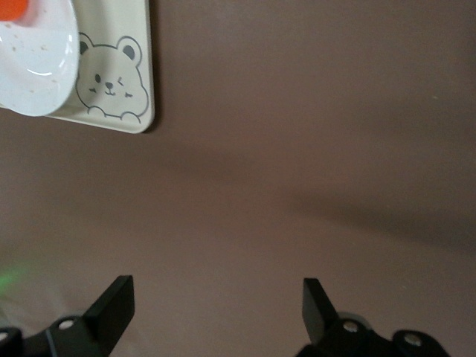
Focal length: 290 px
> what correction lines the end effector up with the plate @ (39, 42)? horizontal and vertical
Adjust 251 millimetres to the left and 214 millimetres up.
